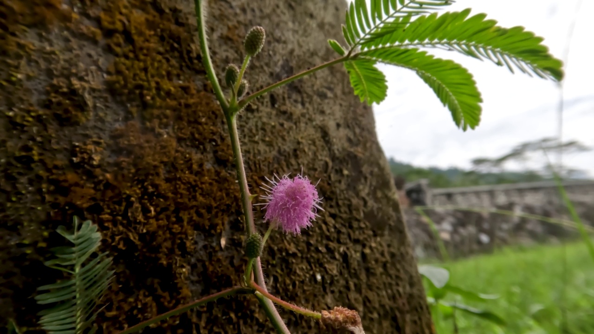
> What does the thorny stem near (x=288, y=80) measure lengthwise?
Maybe 0.034 metres.
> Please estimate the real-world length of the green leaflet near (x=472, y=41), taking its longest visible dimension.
It's about 0.057 metres long.
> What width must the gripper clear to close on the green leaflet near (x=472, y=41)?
Close to 0.012 metres.
